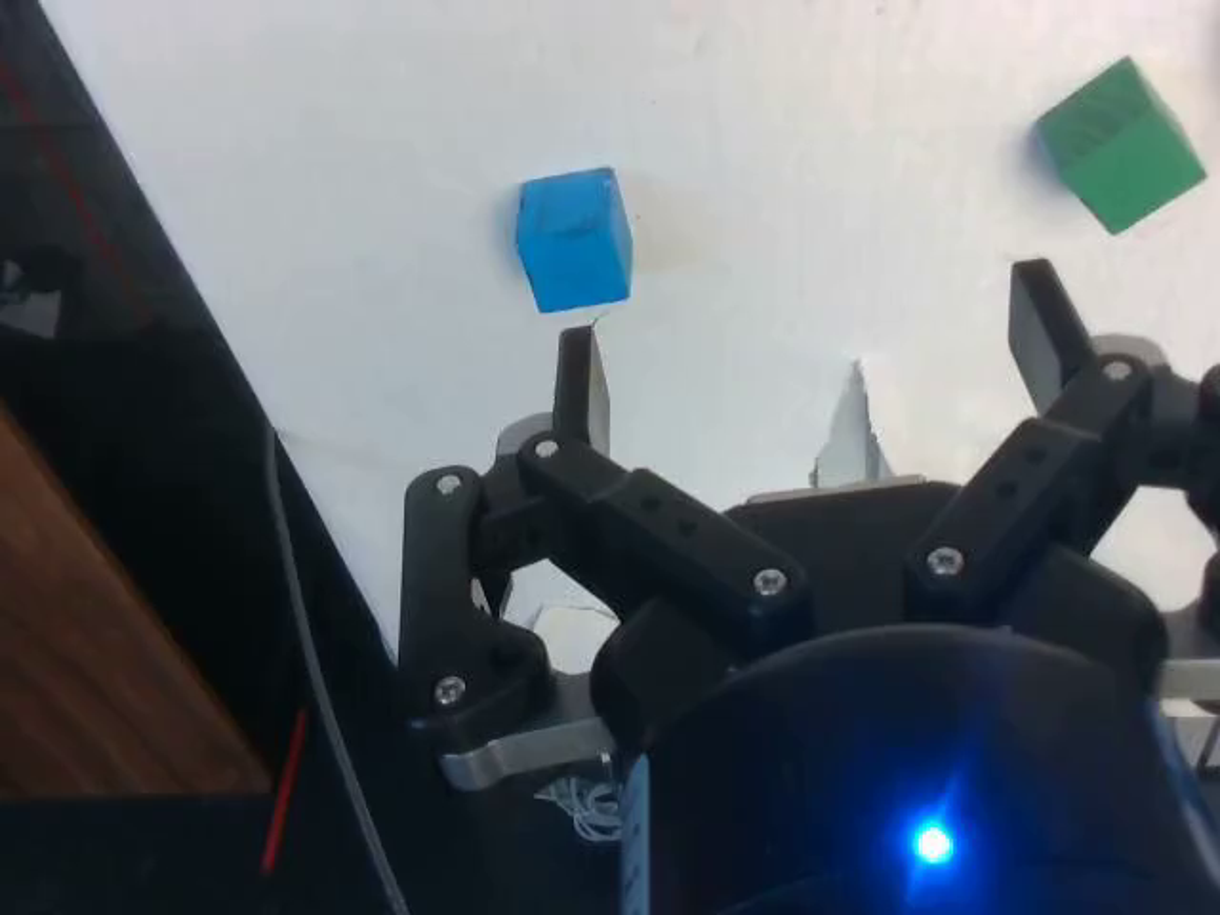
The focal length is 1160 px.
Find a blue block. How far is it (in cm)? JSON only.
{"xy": [572, 239], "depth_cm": 56.8}
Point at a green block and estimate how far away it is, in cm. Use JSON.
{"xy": [1119, 145], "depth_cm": 51.7}
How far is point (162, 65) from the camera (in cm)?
56.6
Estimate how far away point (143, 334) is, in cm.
166.7
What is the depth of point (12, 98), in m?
1.396
